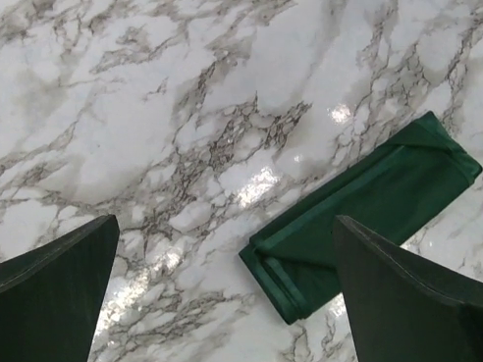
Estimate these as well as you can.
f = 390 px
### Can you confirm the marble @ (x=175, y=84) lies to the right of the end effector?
no

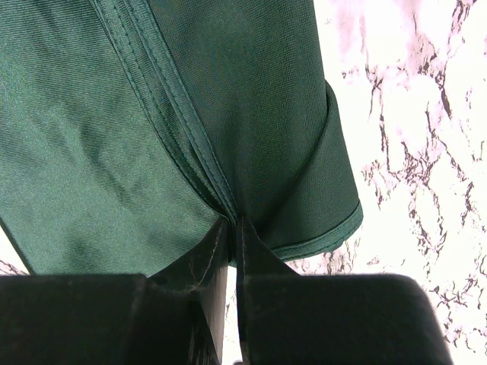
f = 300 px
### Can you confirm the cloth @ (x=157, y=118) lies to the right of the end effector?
no

